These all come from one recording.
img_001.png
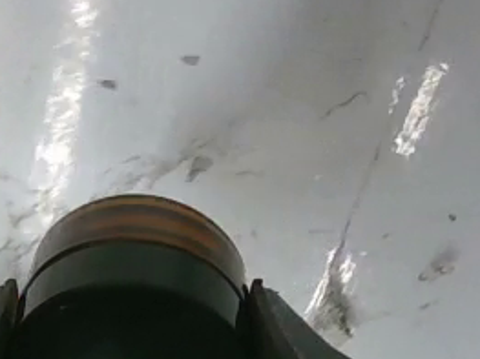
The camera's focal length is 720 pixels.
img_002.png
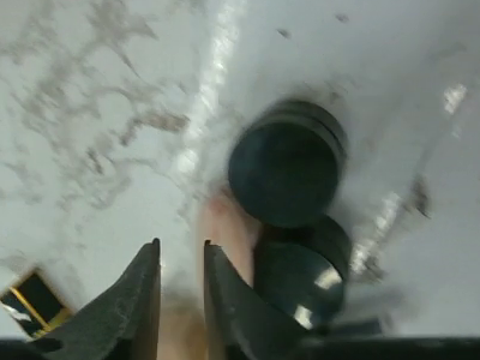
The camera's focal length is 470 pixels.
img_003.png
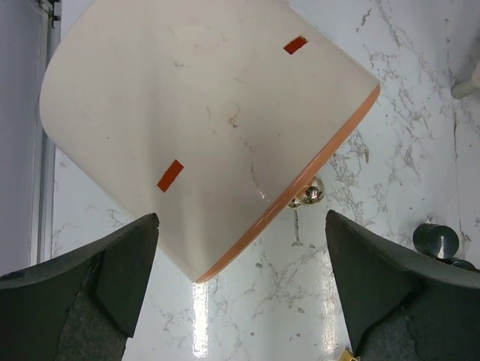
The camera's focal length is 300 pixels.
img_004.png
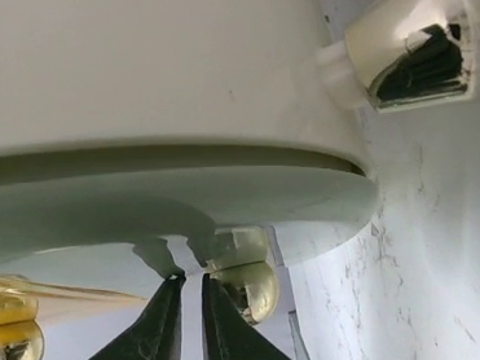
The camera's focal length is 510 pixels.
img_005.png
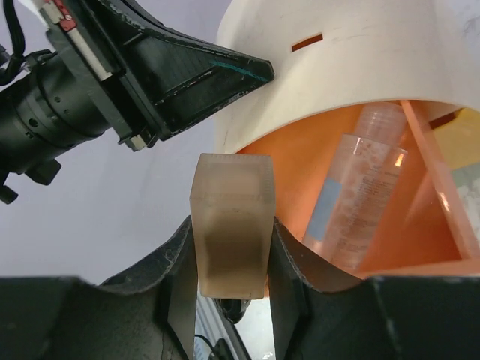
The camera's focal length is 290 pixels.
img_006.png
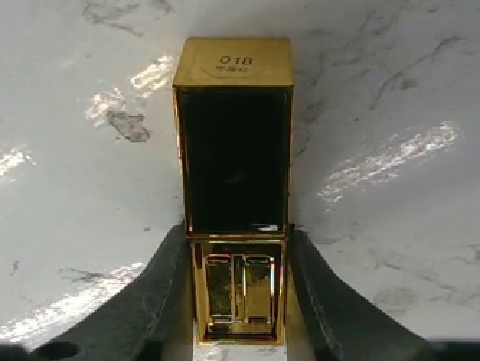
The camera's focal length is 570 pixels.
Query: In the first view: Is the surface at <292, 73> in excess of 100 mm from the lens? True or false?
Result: True
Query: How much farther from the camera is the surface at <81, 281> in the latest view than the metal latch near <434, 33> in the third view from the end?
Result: 82 mm
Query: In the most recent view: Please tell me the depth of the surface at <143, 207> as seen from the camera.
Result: 150 mm
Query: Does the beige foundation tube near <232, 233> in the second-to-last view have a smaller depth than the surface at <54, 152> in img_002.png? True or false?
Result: True
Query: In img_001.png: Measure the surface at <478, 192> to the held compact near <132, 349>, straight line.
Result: 108 mm
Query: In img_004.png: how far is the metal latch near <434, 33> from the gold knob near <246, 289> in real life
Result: 80 mm
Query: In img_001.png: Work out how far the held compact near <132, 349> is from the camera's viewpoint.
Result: 120 mm
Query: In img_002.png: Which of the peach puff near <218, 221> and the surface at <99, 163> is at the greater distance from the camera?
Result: The surface at <99, 163>
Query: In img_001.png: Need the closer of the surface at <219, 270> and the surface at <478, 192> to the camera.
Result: The surface at <219, 270>
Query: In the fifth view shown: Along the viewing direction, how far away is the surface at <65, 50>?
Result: 160 mm
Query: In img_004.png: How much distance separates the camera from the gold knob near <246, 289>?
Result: 138 mm
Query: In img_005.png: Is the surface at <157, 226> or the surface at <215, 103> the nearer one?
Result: The surface at <215, 103>
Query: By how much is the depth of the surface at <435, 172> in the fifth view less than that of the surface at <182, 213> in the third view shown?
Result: 30 mm
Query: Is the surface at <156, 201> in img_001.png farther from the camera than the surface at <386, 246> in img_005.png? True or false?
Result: False
